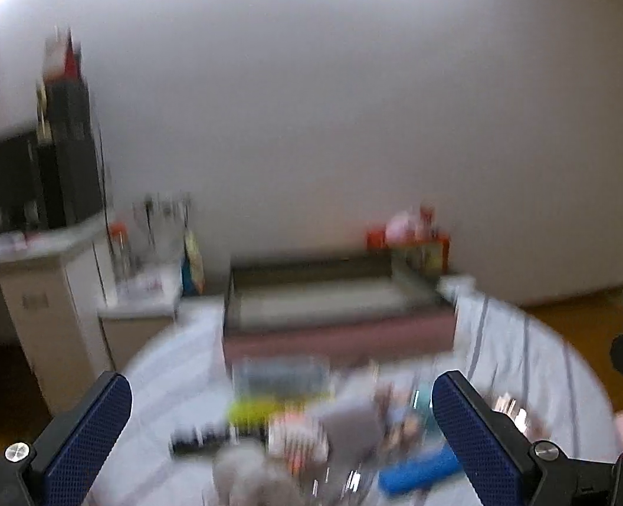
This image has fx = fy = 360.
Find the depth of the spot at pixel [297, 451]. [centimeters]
22.6 cm.
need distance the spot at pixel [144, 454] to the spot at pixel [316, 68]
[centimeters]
151.0 cm.
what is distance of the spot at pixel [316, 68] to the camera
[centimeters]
140.6 cm.
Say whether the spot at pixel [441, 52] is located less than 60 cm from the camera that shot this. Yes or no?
No.
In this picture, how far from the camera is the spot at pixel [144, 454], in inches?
10.1 in.
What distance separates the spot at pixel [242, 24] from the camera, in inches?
51.1 in.
